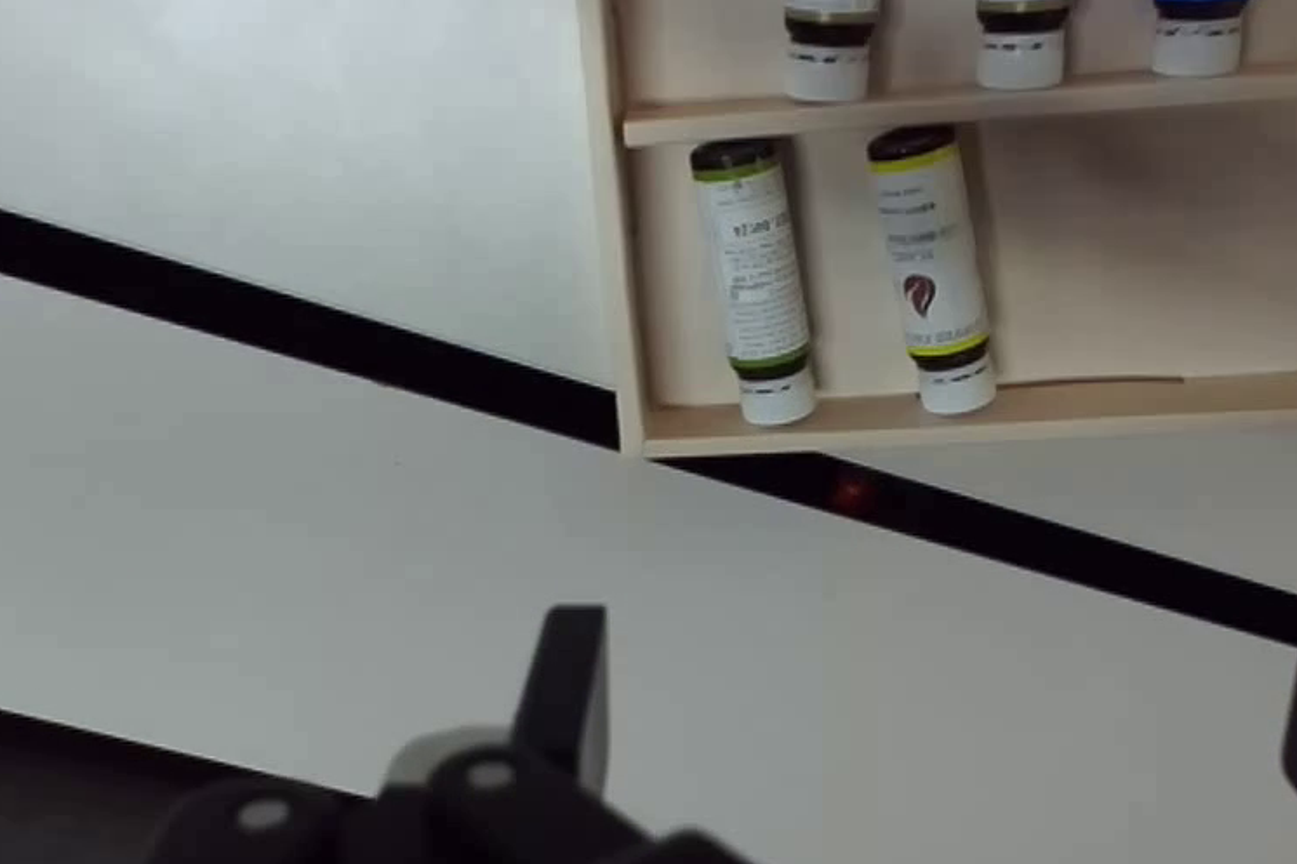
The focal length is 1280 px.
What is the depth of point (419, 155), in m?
0.352
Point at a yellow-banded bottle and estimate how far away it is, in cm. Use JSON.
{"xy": [927, 258], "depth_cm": 34.4}
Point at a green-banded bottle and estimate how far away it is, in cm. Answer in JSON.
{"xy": [753, 268], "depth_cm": 34.3}
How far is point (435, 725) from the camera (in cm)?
43.8
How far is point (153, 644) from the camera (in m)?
0.421
